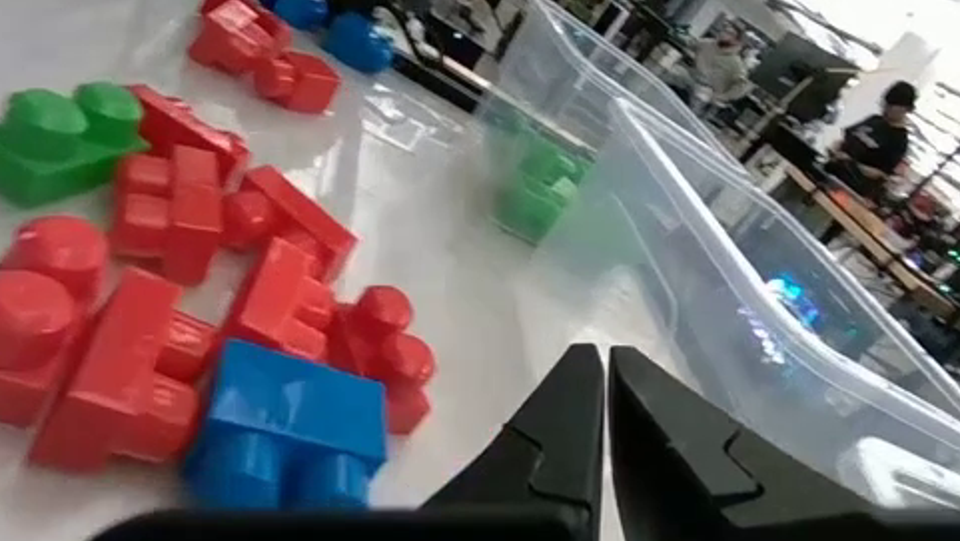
(1) If objects in the photo were listed from top to bottom, which of the blue block near <290, 448> or the green brick near <42, 154> would come earlier?
Options: the green brick | the blue block
Solution: the green brick
(2) To crop this photo so the green brick near <42, 154> stays in but the blue block near <290, 448> is cut off, which side should I trim from, left or right?
Options: right | left
Solution: right
(3) Along the camera's left-right direction, which way would the green brick near <42, 154> have to move to get farther from the blue block near <290, 448>: left or right?
Options: left | right
Solution: left
(4) In pixel coordinates with the origin at the top-left and y increasing downward, which has the smaller y value: the blue block near <290, 448> or the green brick near <42, 154>?
Options: the blue block | the green brick
Solution: the green brick
